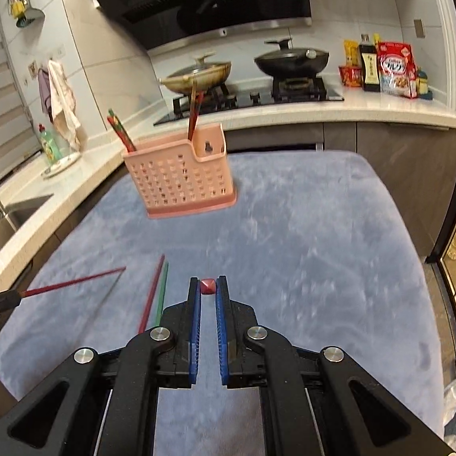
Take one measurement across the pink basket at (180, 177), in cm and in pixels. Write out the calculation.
Real size: about 15.9 cm
Edges: (171, 134), (187, 214)
Size in the image = sqrt((187 - 171)^2 + (214 - 134)^2) = 82 px
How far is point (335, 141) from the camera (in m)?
0.725
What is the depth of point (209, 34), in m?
0.980
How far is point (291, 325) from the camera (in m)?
0.259
